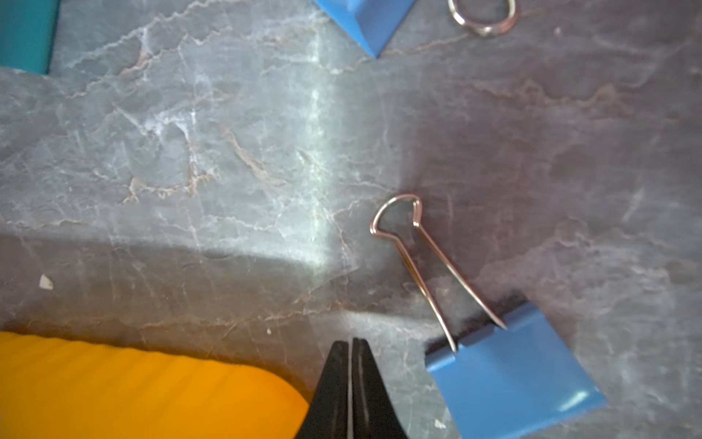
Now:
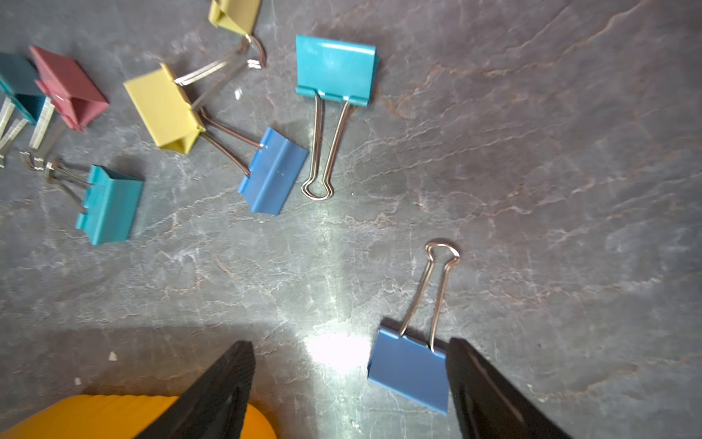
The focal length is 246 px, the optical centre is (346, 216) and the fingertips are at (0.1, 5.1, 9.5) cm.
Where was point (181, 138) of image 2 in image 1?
out of view
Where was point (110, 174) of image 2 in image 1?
out of view
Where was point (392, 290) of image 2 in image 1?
[574, 242]
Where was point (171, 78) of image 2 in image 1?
out of view
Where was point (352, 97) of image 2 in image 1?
out of view
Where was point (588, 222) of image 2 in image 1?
out of view
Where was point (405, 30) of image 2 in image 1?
out of view
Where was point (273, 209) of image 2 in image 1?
[376, 42]
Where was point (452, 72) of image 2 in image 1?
out of view
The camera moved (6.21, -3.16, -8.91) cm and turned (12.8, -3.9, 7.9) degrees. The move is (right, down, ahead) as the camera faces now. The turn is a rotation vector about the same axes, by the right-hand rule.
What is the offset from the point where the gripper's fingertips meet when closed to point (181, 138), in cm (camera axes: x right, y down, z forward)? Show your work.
Match in image 1: out of view, so can't triangulate
Estimated depth ≈ 18.5 cm
Right of the camera ≈ -12.4 cm
Down from the camera ≈ -5.5 cm
Offset = (right, down, depth) - fingertips = (-12.4, -5.5, 18.5) - (0.1, 5.1, 9.5) = (-12.5, -10.6, 9.0) cm
If I closed now, would that point be between the fingertips? no
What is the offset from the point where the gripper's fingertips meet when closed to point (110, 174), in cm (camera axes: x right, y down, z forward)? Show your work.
Match in image 1: out of view, so can't triangulate
Estimated depth ≈ 19.0 cm
Right of the camera ≈ -18.3 cm
Down from the camera ≈ -3.1 cm
Offset = (right, down, depth) - fingertips = (-18.3, -3.1, 19.0) - (0.1, 5.1, 9.5) = (-18.4, -8.2, 9.5) cm
If I closed now, would that point be between the fingertips? no
